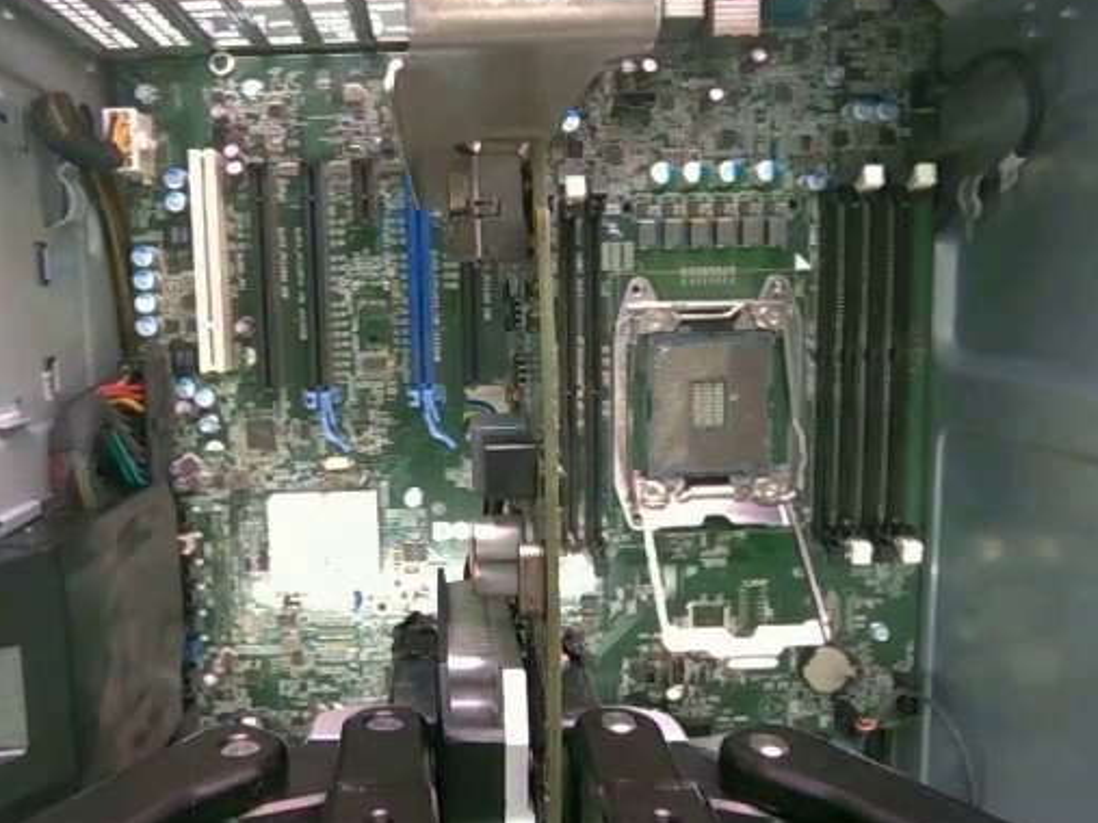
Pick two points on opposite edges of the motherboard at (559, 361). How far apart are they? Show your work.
Physical size ~ 30.3 cm
Edges: (172, 368), (924, 355)
Size in pixels = sqrt((924 - 172)**2 + (368 - 355)**2) = 752 px
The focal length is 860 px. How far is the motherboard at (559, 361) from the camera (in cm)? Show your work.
Distance from the camera = focal length * physical size / size in pixels = 860 * 30.3 / 752 = 34.7 cm
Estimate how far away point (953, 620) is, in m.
0.334
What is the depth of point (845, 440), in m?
0.346
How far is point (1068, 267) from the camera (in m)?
0.268
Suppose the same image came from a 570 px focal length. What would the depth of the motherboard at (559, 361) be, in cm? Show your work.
Distance from the camera = focal length * physical size / size in pixels = 570 * 30.3 / 752 = 23.0 cm
